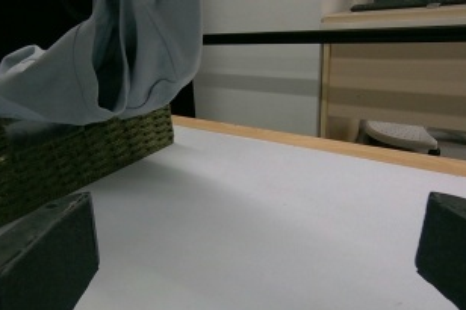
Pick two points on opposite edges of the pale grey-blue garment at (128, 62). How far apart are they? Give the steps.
Physical size ≈ 20.4 cm
Edges: (2, 62), (198, 62)
Apparent size = 198 − 2 = 196 px
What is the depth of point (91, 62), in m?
0.267
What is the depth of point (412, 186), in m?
0.351
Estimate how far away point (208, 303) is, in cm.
23.4
